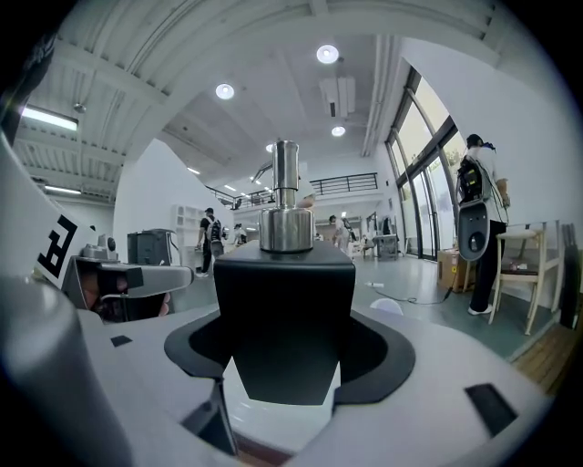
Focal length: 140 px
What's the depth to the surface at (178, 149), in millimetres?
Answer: about 4787 mm
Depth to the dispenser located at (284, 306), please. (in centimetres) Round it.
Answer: about 7 cm
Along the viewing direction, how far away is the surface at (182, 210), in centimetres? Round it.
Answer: about 324 cm
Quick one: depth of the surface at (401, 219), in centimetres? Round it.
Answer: about 400 cm
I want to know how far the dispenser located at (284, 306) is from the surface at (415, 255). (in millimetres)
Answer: about 5053 mm
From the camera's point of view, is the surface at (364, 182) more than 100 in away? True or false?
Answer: true
